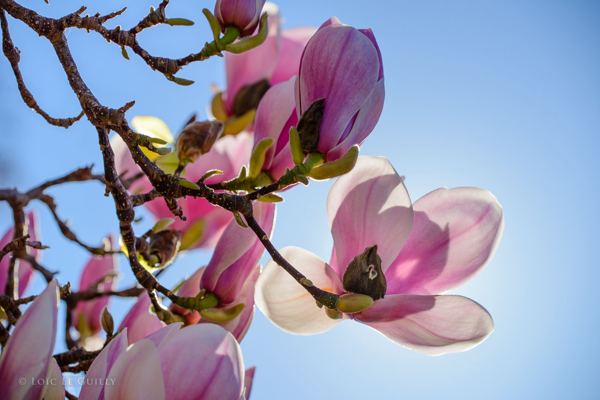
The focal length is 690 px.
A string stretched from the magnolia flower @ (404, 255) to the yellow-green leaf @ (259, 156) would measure 4.6 inches.
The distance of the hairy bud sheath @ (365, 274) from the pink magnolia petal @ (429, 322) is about 1.7 inches.
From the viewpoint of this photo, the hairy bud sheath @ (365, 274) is 15.3 inches away.
